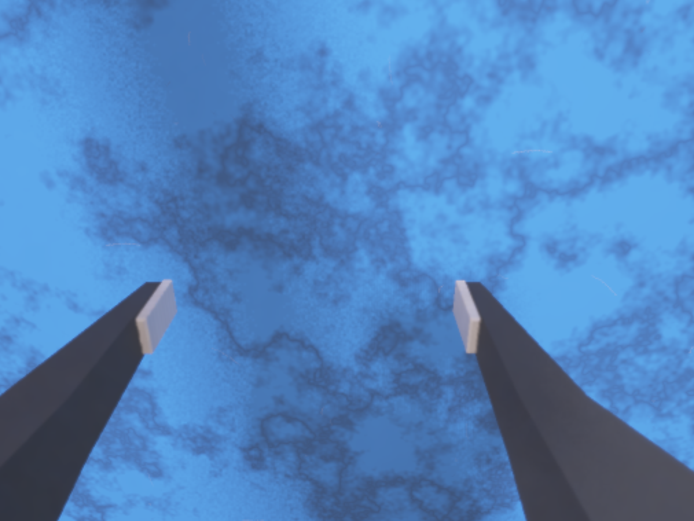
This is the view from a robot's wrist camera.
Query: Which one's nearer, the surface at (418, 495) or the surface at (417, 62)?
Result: The surface at (417, 62).
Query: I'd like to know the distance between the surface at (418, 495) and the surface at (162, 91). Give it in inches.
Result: 8.3 inches.
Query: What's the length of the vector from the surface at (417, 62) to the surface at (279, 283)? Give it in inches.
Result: 3.8 inches.
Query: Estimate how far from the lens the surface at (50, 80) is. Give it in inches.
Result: 7.6 inches.
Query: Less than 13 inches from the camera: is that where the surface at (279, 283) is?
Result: Yes.
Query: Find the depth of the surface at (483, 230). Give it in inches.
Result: 8.0 inches.
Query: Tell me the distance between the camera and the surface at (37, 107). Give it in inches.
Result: 7.8 inches.
